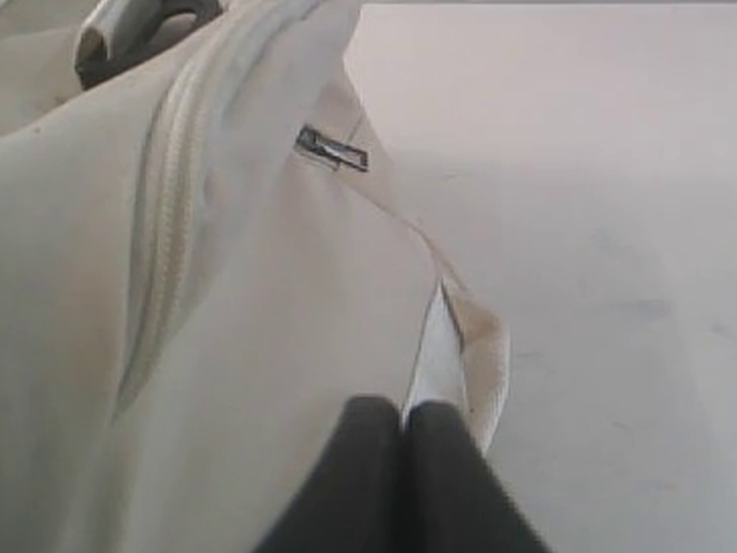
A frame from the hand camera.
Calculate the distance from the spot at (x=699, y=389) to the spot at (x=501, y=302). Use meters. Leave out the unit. 0.090
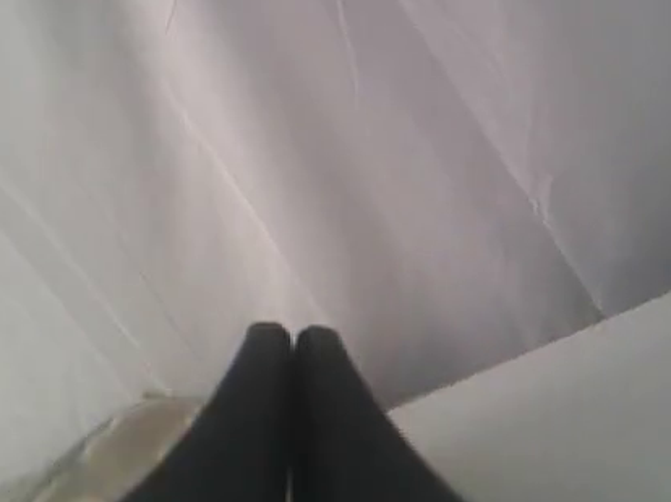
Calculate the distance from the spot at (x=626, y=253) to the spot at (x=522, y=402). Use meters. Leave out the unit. 0.199
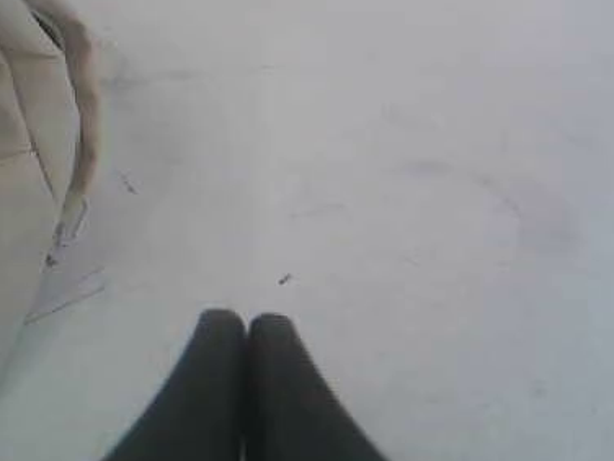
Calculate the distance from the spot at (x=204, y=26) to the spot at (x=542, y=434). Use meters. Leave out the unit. 0.355
